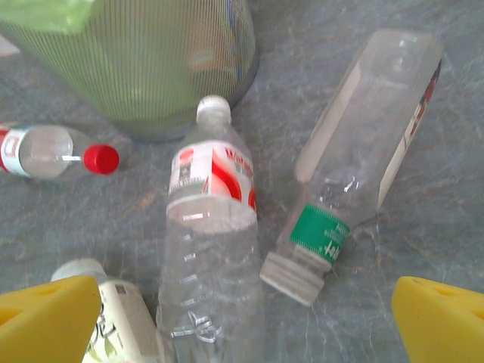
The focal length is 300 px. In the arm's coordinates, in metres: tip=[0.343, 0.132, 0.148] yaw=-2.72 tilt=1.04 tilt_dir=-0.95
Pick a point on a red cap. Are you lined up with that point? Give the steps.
Red cap: at (101, 158)
Spot straight below the gripper: (309, 328)
Error right in the picture ≈ -0.183 m
Error up in the picture ≈ 0.156 m
Picture right, in the arm's axes = (cos(yaw), sin(yaw)) = (cos(-2.72), sin(-2.72)) = (-0.912, -0.409)
Picture up, in the arm's axes = (-sin(yaw), cos(yaw)) = (0.409, -0.912)
Move = error right × picture right + error up × picture up = -0.183 × (-0.912, -0.409) + 0.156 × (0.409, -0.912) = (0.231, -0.067) m
Goal = tip + move = (0.343, 0.132) + (0.231, -0.067) = (0.574, 0.065) m
Length of the move = √(0.231² + (-0.067)²) = 0.241 m
Lined up (within 0.02 m)? 0.241 ≥ 0.02, so no
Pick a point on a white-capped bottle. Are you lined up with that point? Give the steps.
White-capped bottle: at (352, 155)
Spot straight below the gripper: (309, 328)
Error right in the picture ≈ 0.048 m
Error up in the picture ≈ 0.094 m
Picture right, in the arm's axes = (cos(yaw), sin(yaw)) = (cos(-2.72), sin(-2.72)) = (-0.912, -0.409)
Picture up, in the arm's axes = (-sin(yaw), cos(yaw)) = (0.409, -0.912)
Move = error right × picture right + error up × picture up = 0.048 × (-0.912, -0.409) + 0.094 × (0.409, -0.912) = (-0.005, -0.105) m
Goal = tip + move = (0.343, 0.132) + (-0.005, -0.105) = (0.338, 0.027) m
Length of the move = √((-0.005)² + (-0.105)²) = 0.105 m
Lined up (within 0.02 m)? 0.105 ≥ 0.02, so no
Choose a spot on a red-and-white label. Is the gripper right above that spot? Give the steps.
Red-and-white label: at (10, 136)
Spot straight below the gripper: (309, 328)
Error right in the picture ≈ -0.302 m
Error up in the picture ≈ 0.198 m
Picture right, in the arm's axes = (cos(yaw), sin(yaw)) = (cos(-2.72), sin(-2.72)) = (-0.912, -0.409)
Picture up, in the arm's axes = (-sin(yaw), cos(yaw)) = (0.409, -0.912)
Move = error right × picture right + error up × picture up = -0.302 × (-0.912, -0.409) + 0.198 × (0.409, -0.912) = (0.356, -0.057) m
Goal = tip + move = (0.343, 0.132) + (0.356, -0.057) = (0.699, 0.075) m
Length of the move = √(0.356² + (-0.057)²) = 0.361 m
Lined up (within 0.02 m)? 0.361 ≥ 0.02, so no
